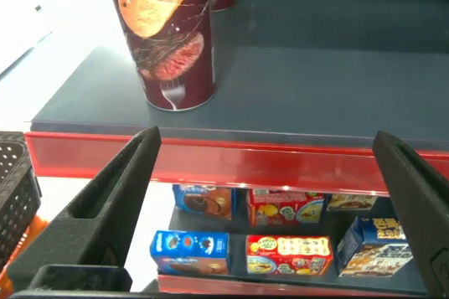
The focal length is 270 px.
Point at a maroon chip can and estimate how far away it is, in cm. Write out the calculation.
Pixel: (169, 50)
Opposite edges: (132, 55), (211, 52)
Apparent size = √((211 − 132)² + (55 − 52)²) = 79 px
Real size ≈ 5.7 cm
Depth = focal length × real size / apparent size = 270 × 5.7 / 79 = 19.5 cm
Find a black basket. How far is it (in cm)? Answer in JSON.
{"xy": [1, 201], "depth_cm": 23.2}
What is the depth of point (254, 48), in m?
0.287
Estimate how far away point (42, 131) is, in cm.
21.5
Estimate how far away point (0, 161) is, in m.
0.281
